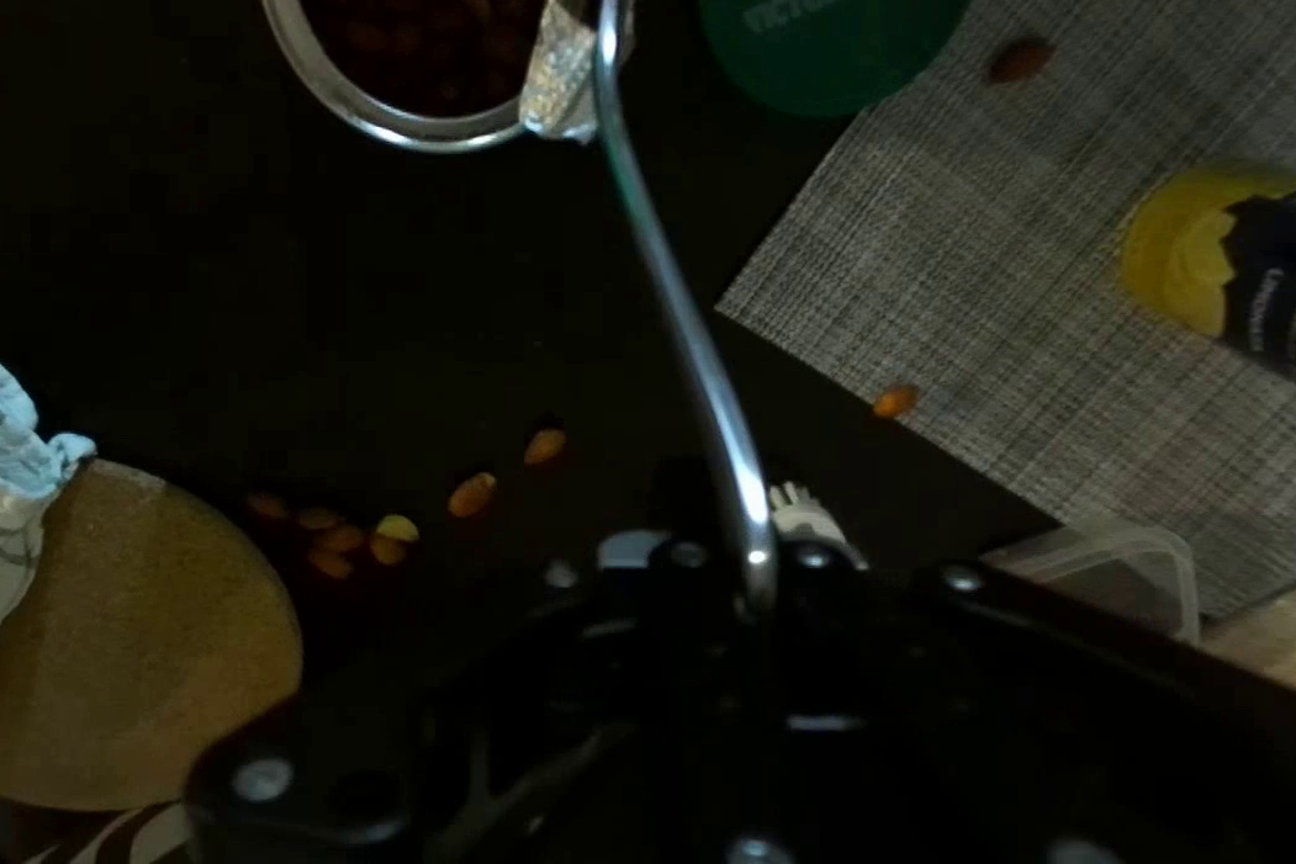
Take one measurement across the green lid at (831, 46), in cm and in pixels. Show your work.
Real span ≈ 7.4 cm
Edges: (712, 46), (942, 46)
Span in pixels = 942 - 712 = 230 px
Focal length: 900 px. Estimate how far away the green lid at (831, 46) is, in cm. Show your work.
Depth = focal length × real span / span in pixels = 900 × 7.4 / 230 = 29.0 cm
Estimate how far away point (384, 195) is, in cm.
30.6
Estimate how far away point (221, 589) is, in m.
0.370
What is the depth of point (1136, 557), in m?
0.372
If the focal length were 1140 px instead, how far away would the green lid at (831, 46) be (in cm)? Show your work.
Depth = focal length × real span / span in pixels = 1140 × 7.4 / 230 = 36.7 cm
